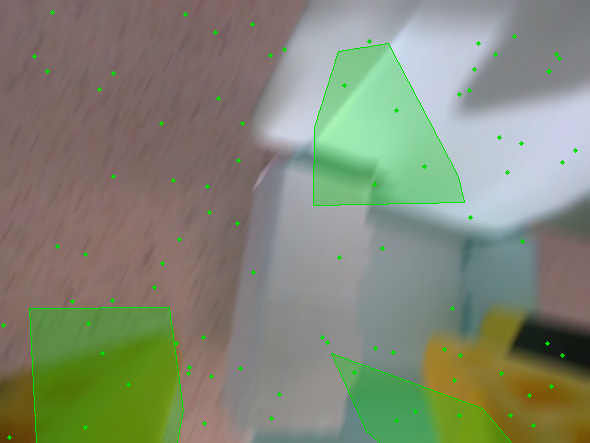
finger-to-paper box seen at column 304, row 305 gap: 3.6 cm.
